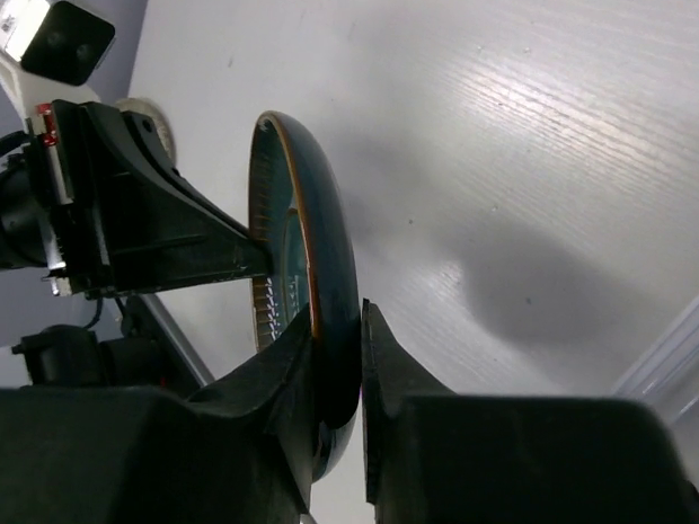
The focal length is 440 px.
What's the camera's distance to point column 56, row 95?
I'd say 9.4 in.
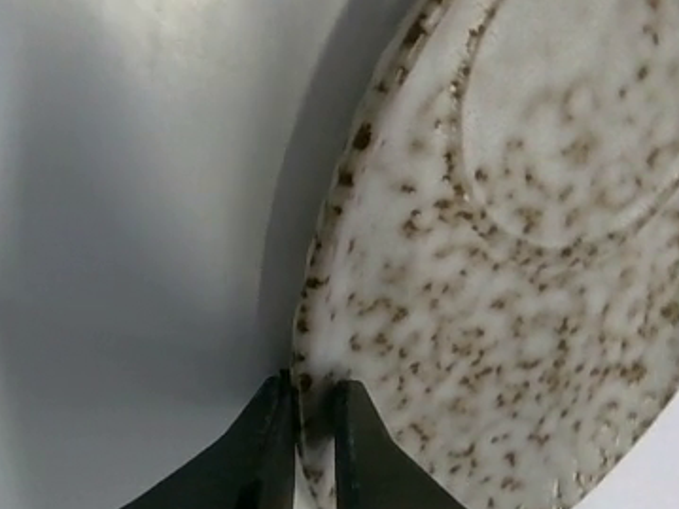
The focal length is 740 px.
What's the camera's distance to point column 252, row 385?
I'd say 5.8 in.
